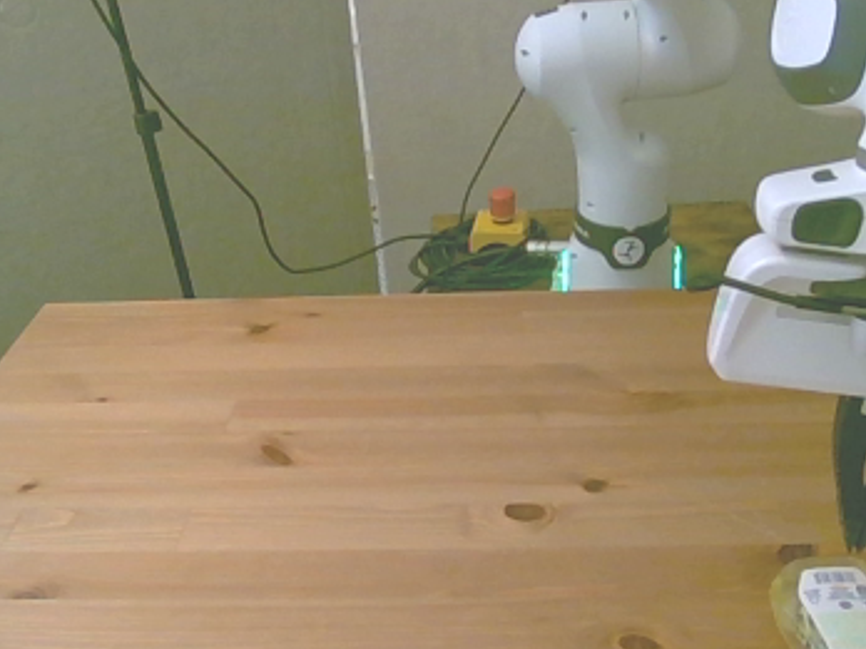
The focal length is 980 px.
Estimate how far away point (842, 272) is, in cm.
47.6
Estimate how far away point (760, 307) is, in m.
0.499
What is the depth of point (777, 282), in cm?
49.2
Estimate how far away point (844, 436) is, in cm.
54.0
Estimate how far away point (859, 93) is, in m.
0.483
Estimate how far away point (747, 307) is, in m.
0.498
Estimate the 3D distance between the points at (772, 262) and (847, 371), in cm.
7.4
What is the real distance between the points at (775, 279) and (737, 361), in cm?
4.8
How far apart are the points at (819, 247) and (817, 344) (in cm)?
5.7
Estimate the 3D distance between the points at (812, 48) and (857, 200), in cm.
9.0
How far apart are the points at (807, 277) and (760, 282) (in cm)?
2.3
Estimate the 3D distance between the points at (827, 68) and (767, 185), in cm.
6.2
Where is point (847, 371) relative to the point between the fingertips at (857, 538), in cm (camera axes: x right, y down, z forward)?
-2.6, -9.5, -5.5
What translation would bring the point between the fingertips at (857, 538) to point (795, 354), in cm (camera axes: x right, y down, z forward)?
-5.3, -10.4, -5.4
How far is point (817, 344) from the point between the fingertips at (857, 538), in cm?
13.1
